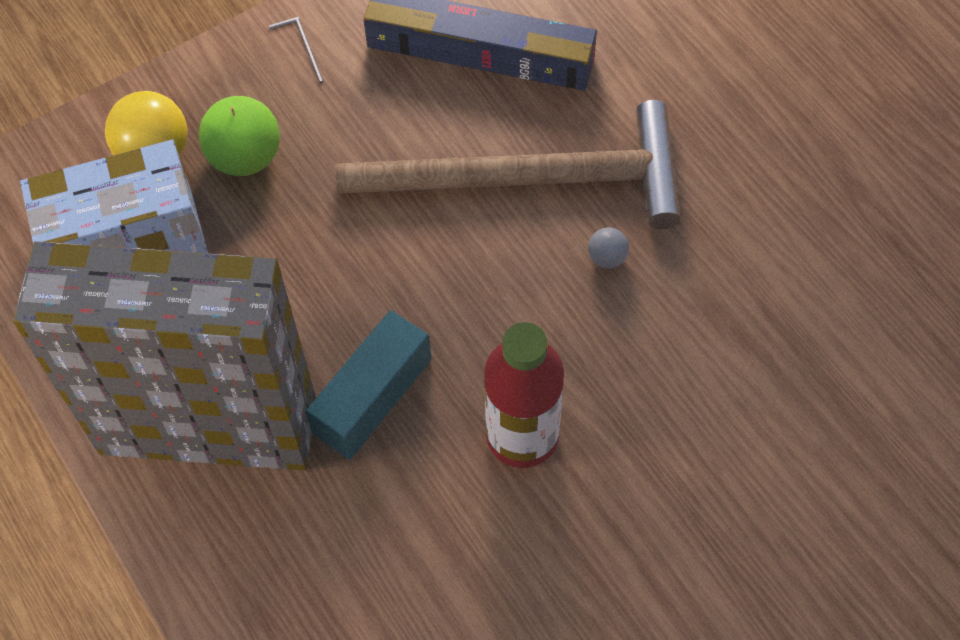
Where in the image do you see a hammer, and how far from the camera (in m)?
(540, 169), 1.221 m

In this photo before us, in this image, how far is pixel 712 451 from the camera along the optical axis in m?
1.131

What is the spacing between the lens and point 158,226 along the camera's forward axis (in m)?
1.157

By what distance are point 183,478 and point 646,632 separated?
1.196ft

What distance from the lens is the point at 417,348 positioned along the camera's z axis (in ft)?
3.689

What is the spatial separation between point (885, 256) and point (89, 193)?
0.635 metres

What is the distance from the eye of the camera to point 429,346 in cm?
114.6

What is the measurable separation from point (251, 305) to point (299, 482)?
8.95 inches

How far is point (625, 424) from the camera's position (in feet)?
3.748

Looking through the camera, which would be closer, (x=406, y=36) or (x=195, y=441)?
(x=195, y=441)

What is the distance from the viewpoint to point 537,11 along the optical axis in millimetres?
1325

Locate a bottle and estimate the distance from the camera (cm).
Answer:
[523, 397], 102.2 cm

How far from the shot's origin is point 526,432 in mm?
1066

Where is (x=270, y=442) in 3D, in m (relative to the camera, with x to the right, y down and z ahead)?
(-0.152, 0.089, 1.083)

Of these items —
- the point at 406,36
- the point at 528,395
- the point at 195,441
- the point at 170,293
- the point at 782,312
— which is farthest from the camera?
the point at 406,36

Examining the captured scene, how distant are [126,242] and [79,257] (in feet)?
0.677

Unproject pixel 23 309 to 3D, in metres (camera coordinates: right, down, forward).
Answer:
(-0.289, -0.007, 0.942)

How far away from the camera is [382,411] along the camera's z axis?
1134 mm

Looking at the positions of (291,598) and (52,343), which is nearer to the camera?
(52,343)
